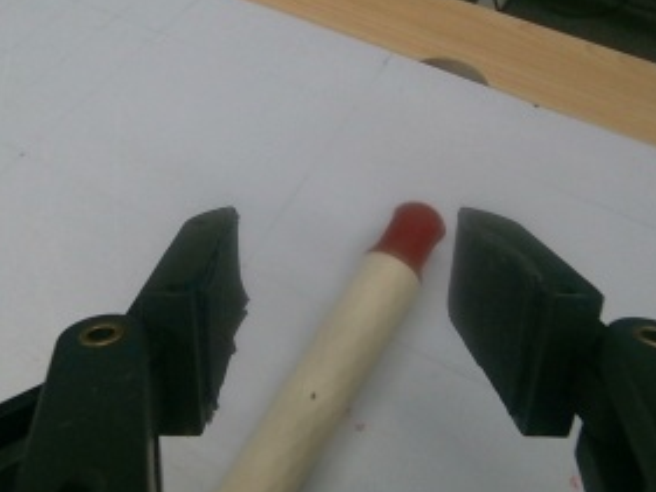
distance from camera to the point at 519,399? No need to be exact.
Maybe 3 in.
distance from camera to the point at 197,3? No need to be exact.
Maybe 11 in.
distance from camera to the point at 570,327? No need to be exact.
Maybe 3 in.
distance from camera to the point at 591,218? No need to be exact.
Maybe 9 in.
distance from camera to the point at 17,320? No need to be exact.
Maybe 7 in.
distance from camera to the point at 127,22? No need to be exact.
Maybe 11 in.
